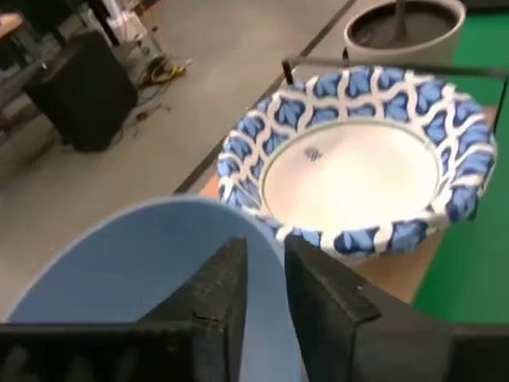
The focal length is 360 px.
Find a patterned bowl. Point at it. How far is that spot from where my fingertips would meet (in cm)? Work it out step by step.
Where the fingertips would meet: pixel (267, 250), depth ≈ 11.0 cm
Patterned bowl: pixel (358, 155), depth ≈ 28.0 cm
Ahead = object depth − fingertip depth = 28.0 − 11.0 = 17.0 cm
Right of the fingertips ≈ 8.8 cm
Down from the fingertips ≈ -4.4 cm
Straight-line distance = √(ahead² + right² + down²) = √(17.0² + 8.8² + (-4.4)²) = 19.6 cm
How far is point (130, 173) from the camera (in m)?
2.075
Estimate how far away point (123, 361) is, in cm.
3.6
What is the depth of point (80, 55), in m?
2.124
